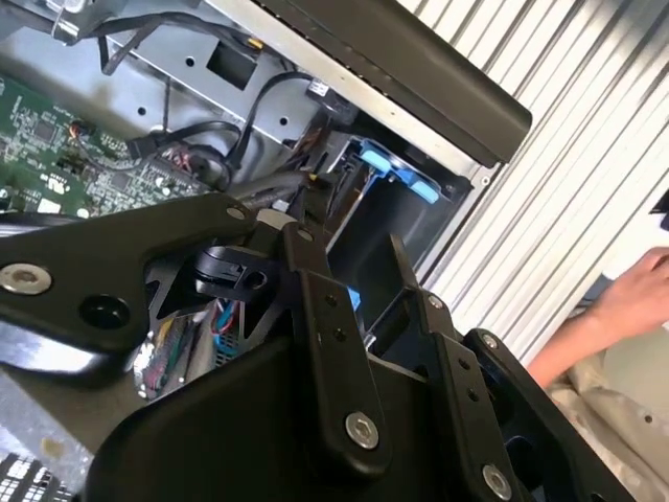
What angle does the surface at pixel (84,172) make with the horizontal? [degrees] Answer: ~1 deg.
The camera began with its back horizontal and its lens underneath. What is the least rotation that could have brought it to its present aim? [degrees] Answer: ~23 deg.
